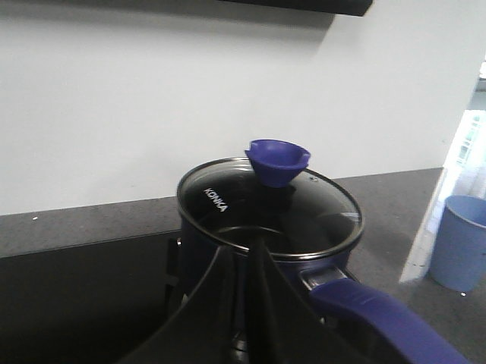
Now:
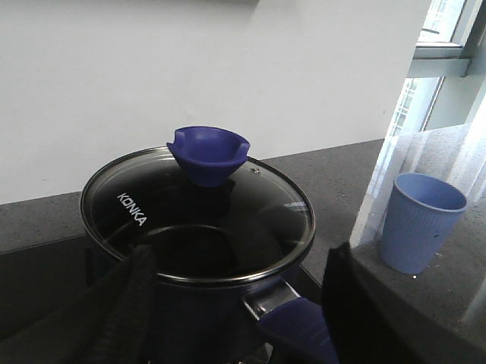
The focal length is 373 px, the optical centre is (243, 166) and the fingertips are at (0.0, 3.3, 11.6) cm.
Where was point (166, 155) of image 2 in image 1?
[240, 165]
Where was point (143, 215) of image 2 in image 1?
[225, 204]
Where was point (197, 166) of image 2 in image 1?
[268, 168]
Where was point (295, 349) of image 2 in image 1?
[341, 308]
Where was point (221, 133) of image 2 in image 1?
[287, 145]
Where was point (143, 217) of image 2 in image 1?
[224, 205]
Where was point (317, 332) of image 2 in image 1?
[359, 296]
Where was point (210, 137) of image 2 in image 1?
[278, 148]
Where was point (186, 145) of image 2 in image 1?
[259, 153]
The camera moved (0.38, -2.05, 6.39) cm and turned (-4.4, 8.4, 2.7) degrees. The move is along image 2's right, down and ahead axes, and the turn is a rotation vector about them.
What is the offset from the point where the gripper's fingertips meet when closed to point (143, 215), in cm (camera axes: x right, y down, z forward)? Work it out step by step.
Same point in image 1: (225, 204)
Lens distortion: small
Corrected for the turn = (225, 204) rotated by (4.4, -8.4, -2.7) degrees = (171, 178)
Disparity in y = 178 - 215 = -37 px
Pixels from centre = 178 - 166 = 12 px
Depth = (focal length · move down - pixels from centre · move ahead) / disparity = (373 · (-2.05) - 12 · 6.39) / (-37) = (-764.65 - 76.68) / (-37) = -841.33 / (-37) = 22.7 cm
Right of the camera = (x - centre x) · depth / focal length = (143 - 243) · 22.7 / 373 = -6.1 cm
Down from the camera = (y - centre y) · depth / focal length = (215 - 166) · 22.7 / 373 = 3.0 cm
From the fingertips = (right, down, depth) - fingertips = (-6.1, 3.0, 22.7) - (0.0, 3.3, 11.6) = (-6.1, -0.3, 11.1) cm
Between the fingers? no
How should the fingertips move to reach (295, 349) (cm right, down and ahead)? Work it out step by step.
Same point in image 1: (341, 308)
Lens distortion: small
Corrected for the turn = (341, 308) rotated by (4.4, -8.4, -2.7) degrees = (288, 269)
Disparity in y = 269 - 349 = -80 px
Pixels from centre = 269 - 166 = 103 px
Depth = (focal length · move down - pixels from centre · move ahead) / disparity = (373 · (-2.05) - 103 · 6.39) / (-80) = (-764.65 - 658.17) / (-80) = -1422.82 / (-80) = 17.8 cm
Right of the camera = (x - centre x) · depth / focal length = (295 - 243) · 17.8 / 373 = 2.5 cm
Down from the camera = (y - centre y) · depth / focal length = (349 - 166) · 17.8 / 373 = 8.7 cm
From the fingertips = (right, down, depth) - fingertips = (2.5, 8.7, 17.8) - (0.0, 3.3, 11.6) = (2.5, 5.4, 6.2) cm
Between the fingers? no
